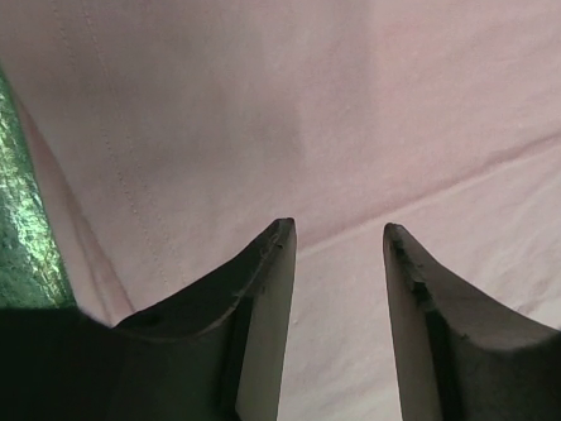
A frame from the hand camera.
do i go right to grab the pink cloth @ (504, 75)? Write 1 for yes and 0 for no.
1

Find the depth of the pink cloth @ (504, 75). Reply in plain English.
In camera coordinates, the pink cloth @ (504, 75) has a depth of 0.216 m.

